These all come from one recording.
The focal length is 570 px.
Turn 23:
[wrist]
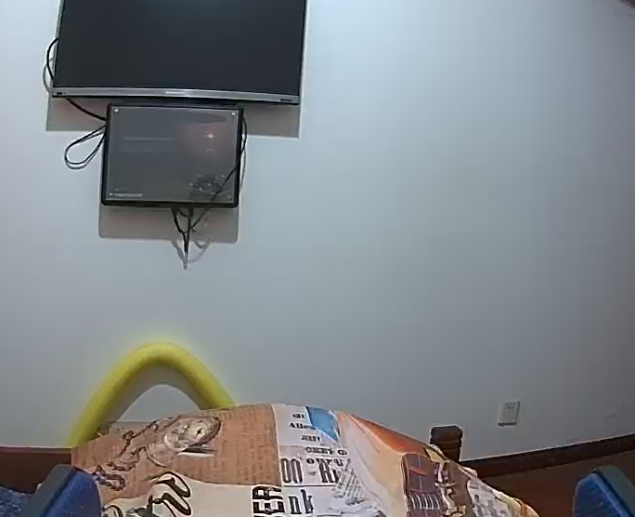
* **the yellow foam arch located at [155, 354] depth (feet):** 5.4
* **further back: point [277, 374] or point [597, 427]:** point [597, 427]
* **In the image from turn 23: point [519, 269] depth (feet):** 6.4
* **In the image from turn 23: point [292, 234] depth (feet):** 5.7
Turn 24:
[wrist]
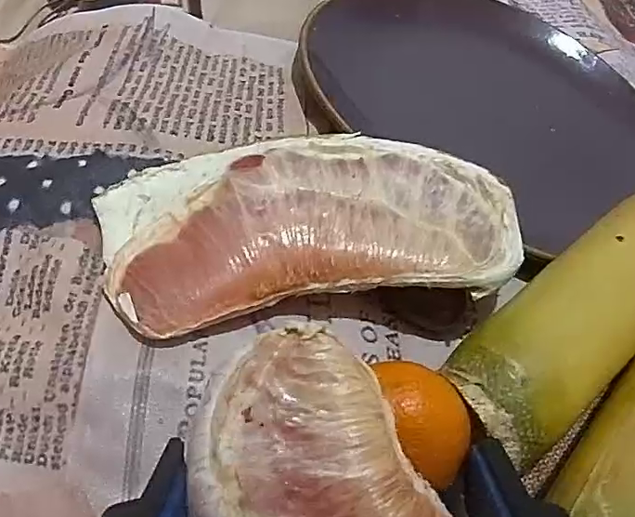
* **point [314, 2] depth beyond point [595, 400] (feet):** 0.5
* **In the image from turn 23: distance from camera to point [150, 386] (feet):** 5.4
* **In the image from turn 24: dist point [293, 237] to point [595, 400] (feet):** 0.3
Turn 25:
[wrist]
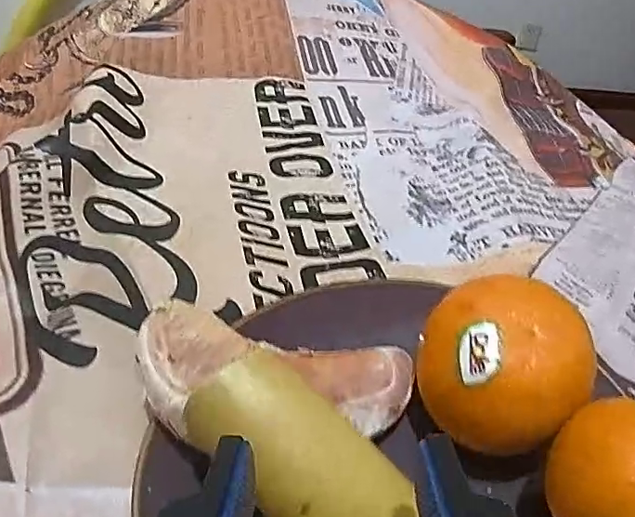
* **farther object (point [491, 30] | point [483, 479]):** point [491, 30]
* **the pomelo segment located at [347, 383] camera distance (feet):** 0.7
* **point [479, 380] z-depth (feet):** 0.6
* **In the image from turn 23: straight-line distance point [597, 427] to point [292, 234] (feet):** 5.1
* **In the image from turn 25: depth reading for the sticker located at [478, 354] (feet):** 0.6
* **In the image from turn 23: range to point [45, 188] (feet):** 5.1
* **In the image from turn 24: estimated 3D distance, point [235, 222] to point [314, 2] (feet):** 0.6
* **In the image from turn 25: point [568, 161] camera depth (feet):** 1.3
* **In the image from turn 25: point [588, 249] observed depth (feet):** 1.0
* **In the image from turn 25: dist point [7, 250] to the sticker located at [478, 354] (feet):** 0.7
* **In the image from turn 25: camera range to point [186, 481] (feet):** 0.6
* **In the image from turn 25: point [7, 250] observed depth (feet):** 0.9
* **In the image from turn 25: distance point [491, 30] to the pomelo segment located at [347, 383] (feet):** 5.4
